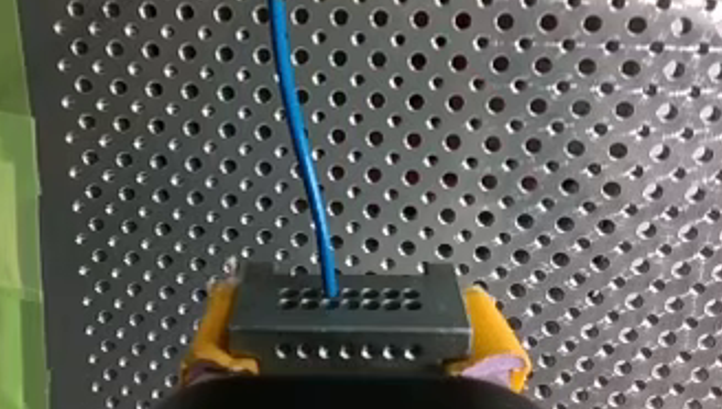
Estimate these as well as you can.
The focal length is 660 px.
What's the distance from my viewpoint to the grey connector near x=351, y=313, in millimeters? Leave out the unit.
115
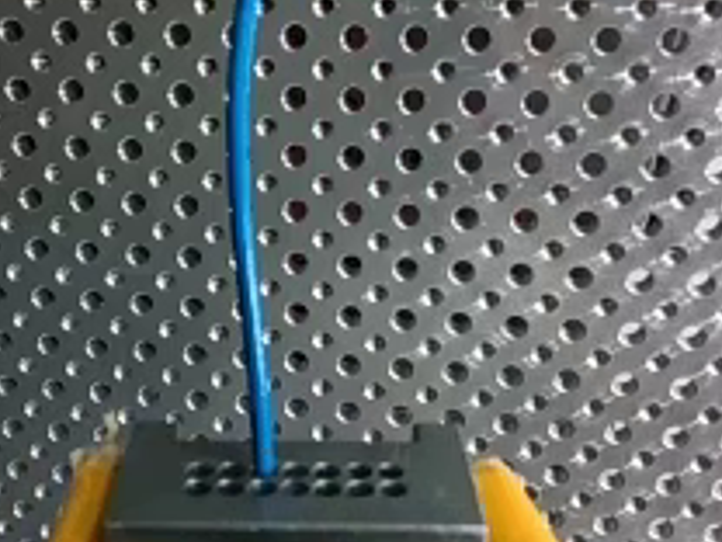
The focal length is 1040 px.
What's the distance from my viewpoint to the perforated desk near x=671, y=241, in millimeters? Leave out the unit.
364
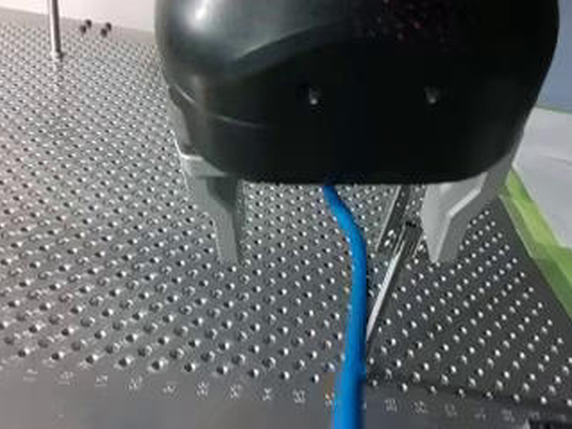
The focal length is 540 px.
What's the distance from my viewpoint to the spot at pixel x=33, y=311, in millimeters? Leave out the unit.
357
